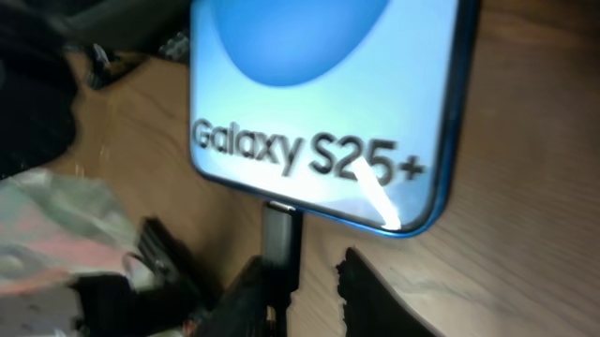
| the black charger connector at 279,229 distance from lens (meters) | 0.082 |
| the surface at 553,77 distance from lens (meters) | 0.204 |
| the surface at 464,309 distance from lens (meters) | 0.225 |
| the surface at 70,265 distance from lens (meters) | 0.862 |
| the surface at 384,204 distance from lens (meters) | 0.061 |
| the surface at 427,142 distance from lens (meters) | 0.056 |
